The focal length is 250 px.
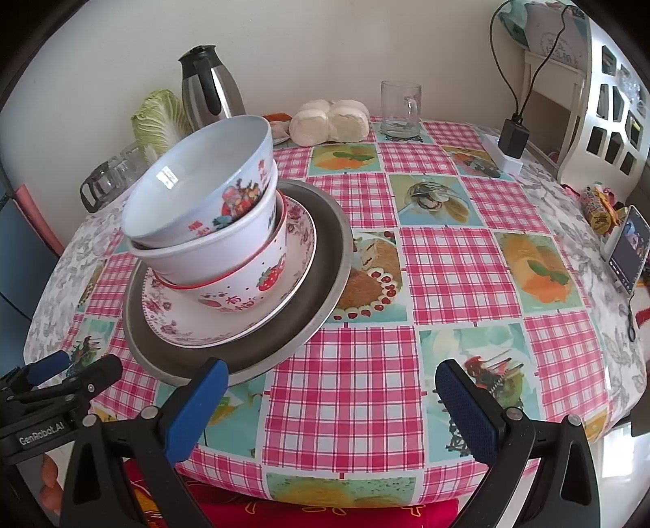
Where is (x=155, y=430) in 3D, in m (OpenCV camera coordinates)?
(-0.055, 0.045, 0.054)

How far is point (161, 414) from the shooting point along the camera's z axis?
6.1cm

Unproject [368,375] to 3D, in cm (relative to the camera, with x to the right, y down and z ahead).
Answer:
(3.1, 7.3, 19.2)

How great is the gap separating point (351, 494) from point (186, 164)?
0.930 feet

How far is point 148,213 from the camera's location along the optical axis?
0.134 metres

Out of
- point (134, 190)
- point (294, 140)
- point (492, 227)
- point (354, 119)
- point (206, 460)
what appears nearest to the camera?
point (134, 190)

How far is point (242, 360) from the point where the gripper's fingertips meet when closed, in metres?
0.064

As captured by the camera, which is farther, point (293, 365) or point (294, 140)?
point (294, 140)

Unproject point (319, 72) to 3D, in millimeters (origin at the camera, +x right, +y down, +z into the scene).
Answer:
(-23, -524, 444)

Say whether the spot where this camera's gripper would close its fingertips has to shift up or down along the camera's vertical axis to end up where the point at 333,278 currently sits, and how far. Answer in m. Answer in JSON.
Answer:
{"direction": "up", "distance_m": 0.042}

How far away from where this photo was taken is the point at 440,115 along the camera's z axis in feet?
1.652

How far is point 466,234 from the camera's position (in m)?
0.264

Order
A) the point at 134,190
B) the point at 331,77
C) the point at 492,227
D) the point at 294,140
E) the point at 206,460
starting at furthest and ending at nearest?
the point at 331,77 > the point at 294,140 > the point at 492,227 > the point at 206,460 > the point at 134,190

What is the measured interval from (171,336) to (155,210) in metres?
0.099

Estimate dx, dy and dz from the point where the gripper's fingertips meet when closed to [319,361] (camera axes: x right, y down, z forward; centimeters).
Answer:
(-1.0, 2.7, 7.5)

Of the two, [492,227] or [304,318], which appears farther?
[492,227]

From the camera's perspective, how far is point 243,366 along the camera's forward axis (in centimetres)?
14.8

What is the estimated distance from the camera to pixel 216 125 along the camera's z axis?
14.7 centimetres

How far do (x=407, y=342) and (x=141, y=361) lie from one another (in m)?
0.223

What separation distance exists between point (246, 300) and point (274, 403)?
3.43 inches

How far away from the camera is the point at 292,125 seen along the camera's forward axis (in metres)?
0.391

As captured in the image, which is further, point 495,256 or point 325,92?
point 325,92

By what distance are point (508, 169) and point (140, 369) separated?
24.92 inches

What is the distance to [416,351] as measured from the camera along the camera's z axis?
198 millimetres

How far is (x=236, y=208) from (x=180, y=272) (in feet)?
0.170

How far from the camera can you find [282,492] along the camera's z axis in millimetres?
142

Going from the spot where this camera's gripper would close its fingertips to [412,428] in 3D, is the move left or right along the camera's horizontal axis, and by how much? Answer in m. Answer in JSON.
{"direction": "right", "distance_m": 0.063}
